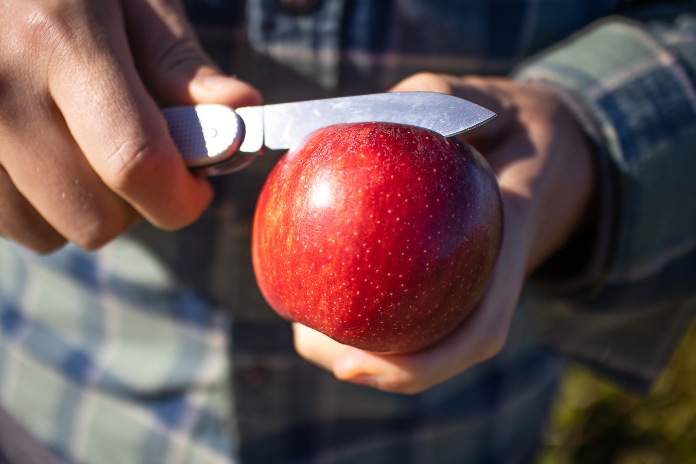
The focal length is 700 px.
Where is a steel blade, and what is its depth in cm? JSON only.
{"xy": [367, 111], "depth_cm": 21.5}
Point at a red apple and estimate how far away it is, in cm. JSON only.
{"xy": [377, 233], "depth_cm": 19.4}
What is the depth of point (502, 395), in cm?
31.3
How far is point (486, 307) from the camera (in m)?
0.215
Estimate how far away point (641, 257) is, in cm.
25.8
